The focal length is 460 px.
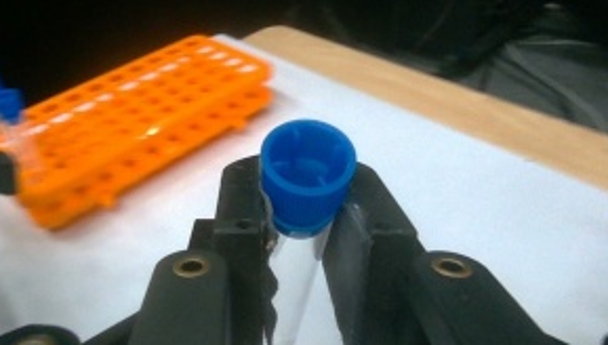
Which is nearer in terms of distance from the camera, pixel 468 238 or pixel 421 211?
pixel 468 238

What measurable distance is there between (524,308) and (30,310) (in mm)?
306

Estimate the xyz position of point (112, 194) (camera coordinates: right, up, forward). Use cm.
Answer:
(-15.0, -1.7, 34.4)

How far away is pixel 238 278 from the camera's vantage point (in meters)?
0.073

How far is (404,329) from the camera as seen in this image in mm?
76

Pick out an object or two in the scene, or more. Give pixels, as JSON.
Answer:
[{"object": "tube", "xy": [293, 285]}]

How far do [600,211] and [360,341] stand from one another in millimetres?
313

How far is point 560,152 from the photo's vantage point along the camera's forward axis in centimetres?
41.3

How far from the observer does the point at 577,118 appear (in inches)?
57.65

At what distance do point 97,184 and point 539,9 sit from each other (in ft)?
6.558

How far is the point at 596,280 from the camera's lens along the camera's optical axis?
0.291 m

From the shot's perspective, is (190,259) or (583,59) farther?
(583,59)

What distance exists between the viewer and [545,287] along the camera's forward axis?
289mm

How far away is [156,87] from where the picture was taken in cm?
40.0

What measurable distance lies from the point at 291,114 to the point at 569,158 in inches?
9.36

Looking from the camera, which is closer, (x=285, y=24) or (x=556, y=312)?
(x=556, y=312)

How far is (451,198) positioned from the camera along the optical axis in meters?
0.347

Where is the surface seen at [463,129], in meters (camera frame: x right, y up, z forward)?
(0.146, 0.040, 0.443)
